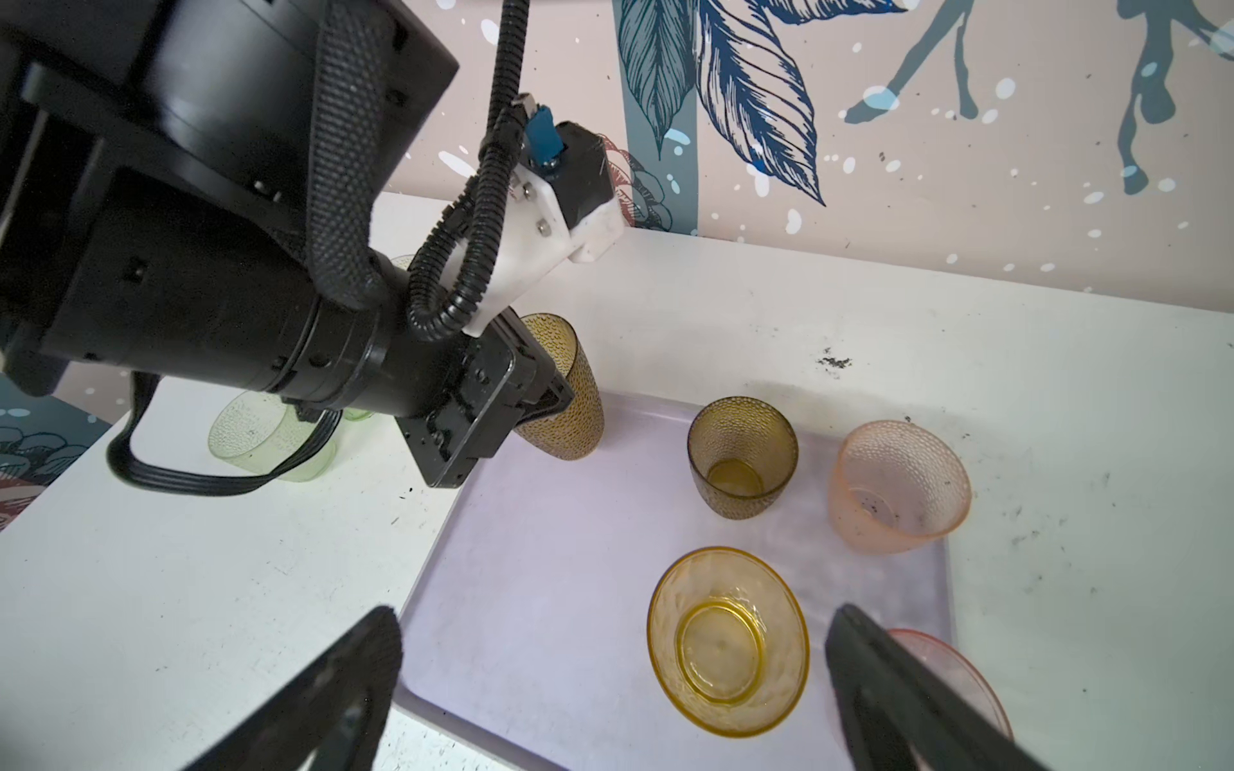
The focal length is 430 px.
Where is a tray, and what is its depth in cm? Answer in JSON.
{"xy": [529, 676], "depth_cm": 31.2}
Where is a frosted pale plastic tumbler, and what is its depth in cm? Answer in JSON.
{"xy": [259, 451], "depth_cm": 37.0}
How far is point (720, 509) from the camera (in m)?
0.320
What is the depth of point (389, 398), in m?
0.169
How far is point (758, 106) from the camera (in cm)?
43.2
